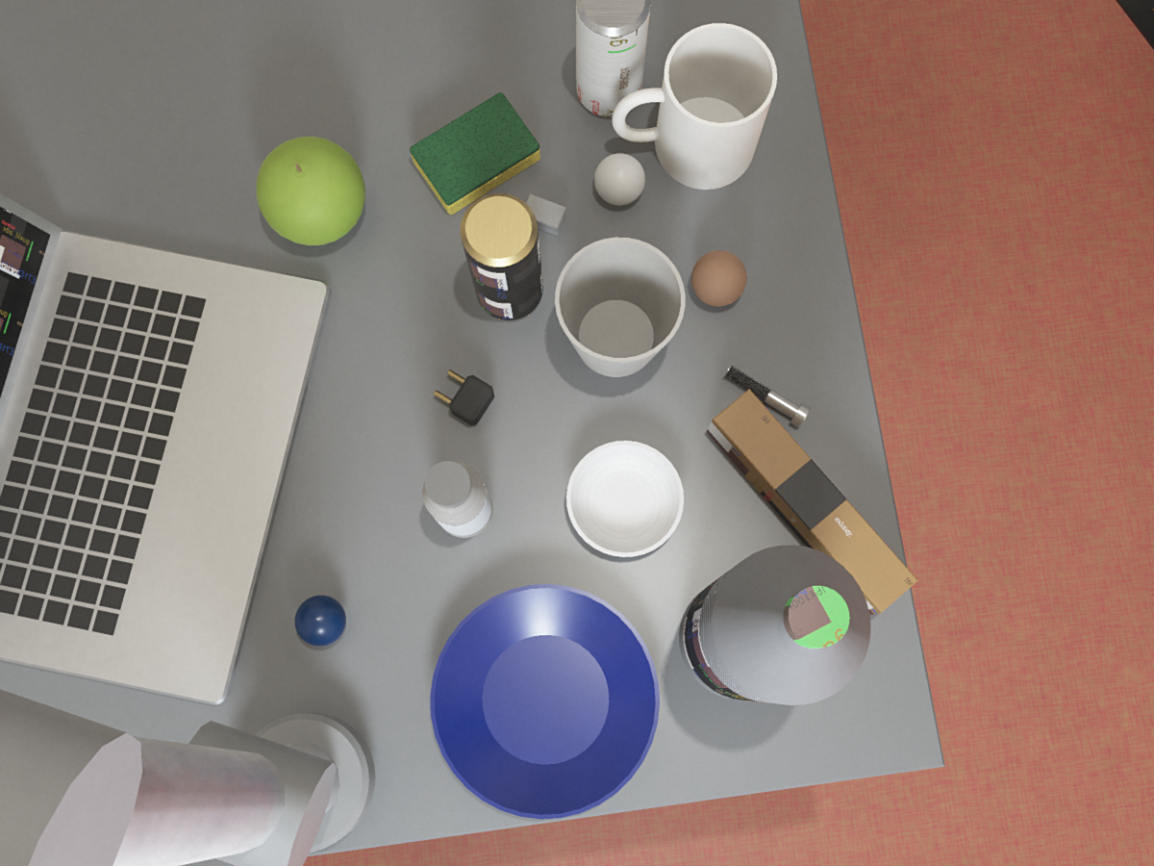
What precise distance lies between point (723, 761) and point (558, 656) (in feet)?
0.466

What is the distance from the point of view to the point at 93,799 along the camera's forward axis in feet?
1.168

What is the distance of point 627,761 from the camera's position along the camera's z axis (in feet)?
2.836

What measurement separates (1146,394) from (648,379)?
997 millimetres

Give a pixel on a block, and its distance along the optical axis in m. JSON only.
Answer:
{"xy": [547, 214], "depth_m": 0.950}

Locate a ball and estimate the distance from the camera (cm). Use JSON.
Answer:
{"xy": [718, 278], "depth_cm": 91.4}

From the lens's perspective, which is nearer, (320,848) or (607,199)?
(320,848)

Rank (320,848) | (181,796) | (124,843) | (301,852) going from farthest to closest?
(320,848) → (301,852) → (181,796) → (124,843)

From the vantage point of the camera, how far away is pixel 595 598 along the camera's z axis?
2.900 ft

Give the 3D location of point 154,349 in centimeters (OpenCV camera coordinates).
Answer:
(-32.5, -6.4, 93.3)

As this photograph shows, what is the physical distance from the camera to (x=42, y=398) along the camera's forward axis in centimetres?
92.6

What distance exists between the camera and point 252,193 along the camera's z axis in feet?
3.191

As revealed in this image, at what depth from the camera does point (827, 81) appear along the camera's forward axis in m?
1.731

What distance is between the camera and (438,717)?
2.849ft

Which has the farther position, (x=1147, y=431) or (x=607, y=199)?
(x=1147, y=431)

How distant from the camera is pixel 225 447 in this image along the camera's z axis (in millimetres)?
919

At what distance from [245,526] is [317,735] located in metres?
0.166

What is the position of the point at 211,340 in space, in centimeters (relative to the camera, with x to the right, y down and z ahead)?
(-28.2, -7.2, 93.6)

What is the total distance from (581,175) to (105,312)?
38.8 centimetres
